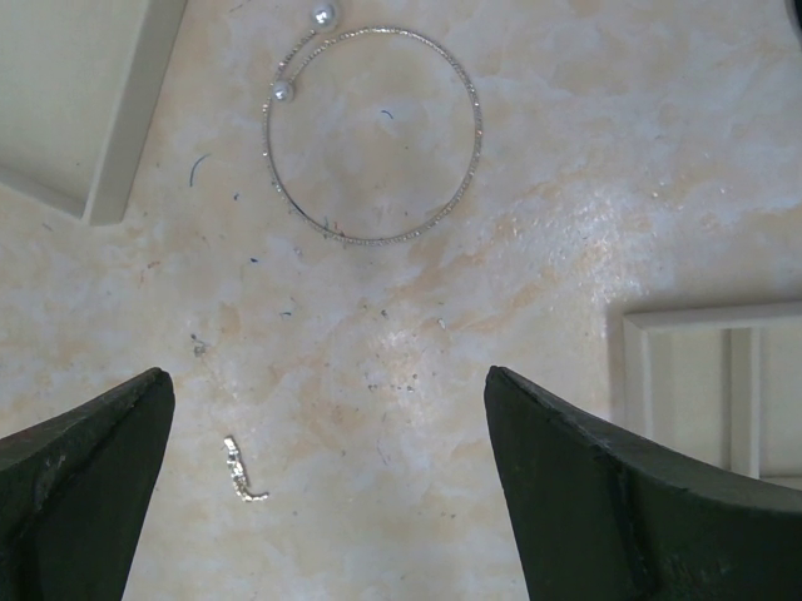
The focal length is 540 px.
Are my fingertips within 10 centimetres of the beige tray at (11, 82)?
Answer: no
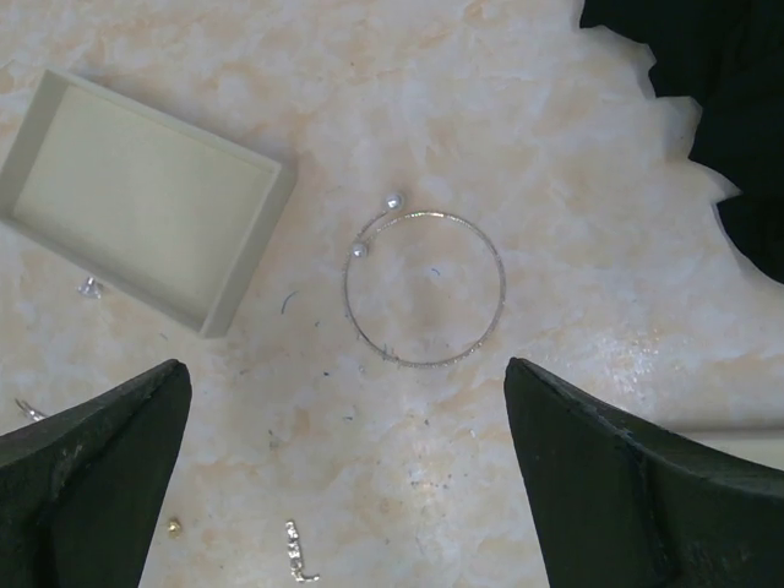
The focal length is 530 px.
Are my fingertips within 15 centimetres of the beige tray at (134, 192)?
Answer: no
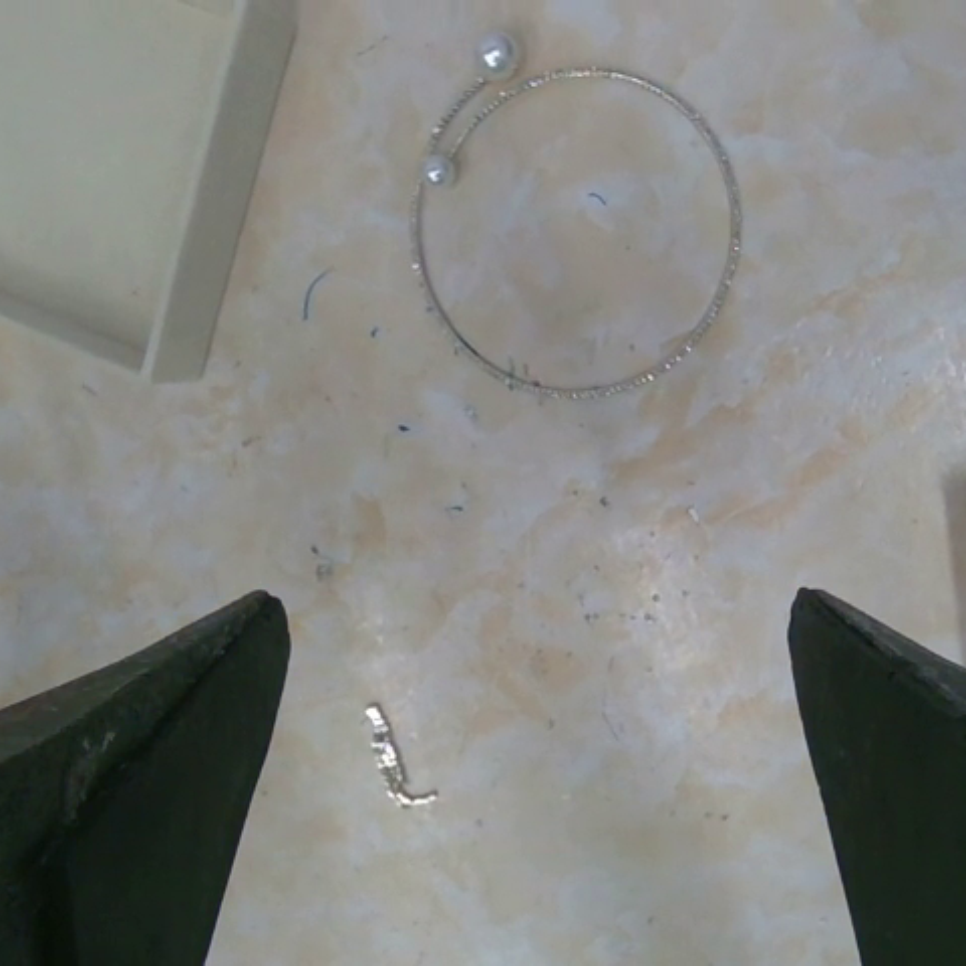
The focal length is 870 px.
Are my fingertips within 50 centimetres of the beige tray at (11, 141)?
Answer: yes
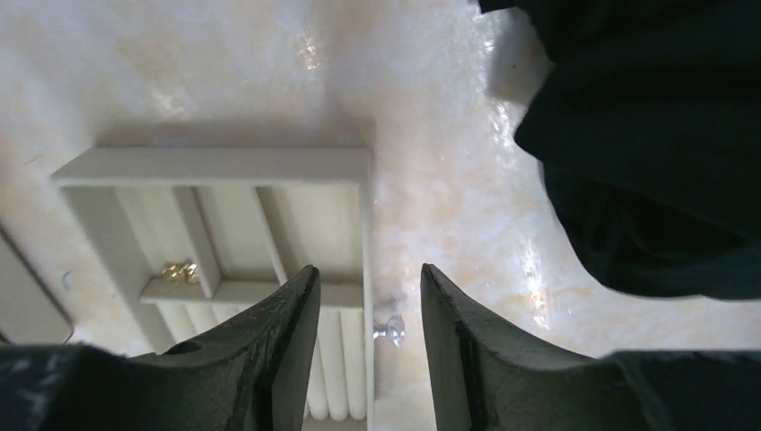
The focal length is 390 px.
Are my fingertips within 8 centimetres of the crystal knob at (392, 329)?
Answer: no
